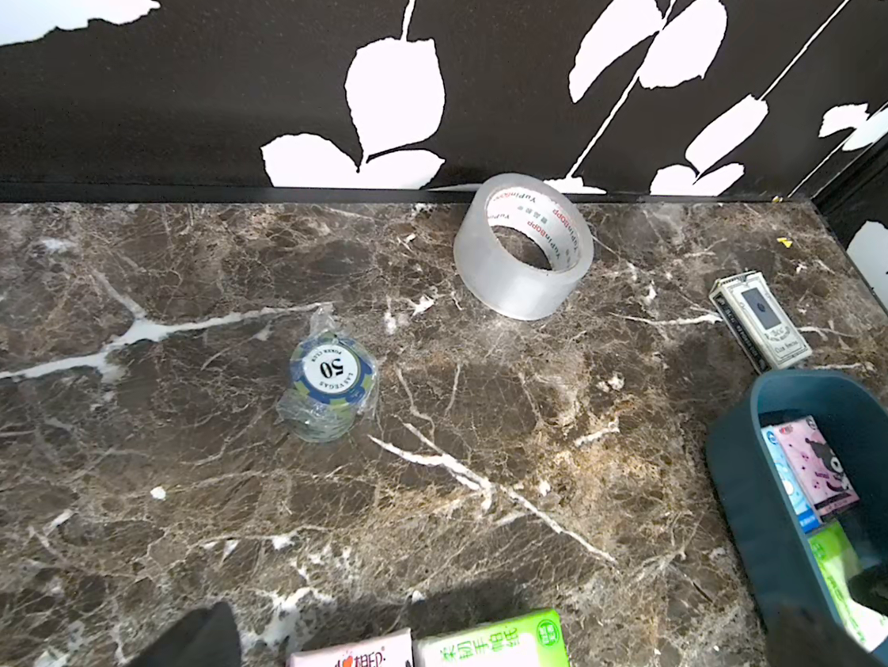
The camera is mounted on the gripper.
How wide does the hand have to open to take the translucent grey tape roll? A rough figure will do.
~0.09 m.
